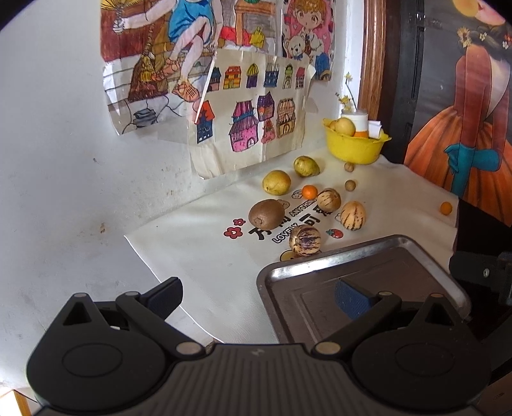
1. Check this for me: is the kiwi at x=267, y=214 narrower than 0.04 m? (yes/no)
No.
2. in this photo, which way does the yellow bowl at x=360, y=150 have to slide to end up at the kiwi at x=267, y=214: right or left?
left
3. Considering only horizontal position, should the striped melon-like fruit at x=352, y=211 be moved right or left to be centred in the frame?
left
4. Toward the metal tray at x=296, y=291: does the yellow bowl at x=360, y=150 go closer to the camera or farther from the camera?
closer
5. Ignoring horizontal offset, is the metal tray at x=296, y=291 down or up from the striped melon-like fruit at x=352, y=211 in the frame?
down
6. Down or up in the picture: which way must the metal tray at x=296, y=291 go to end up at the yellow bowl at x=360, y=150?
up
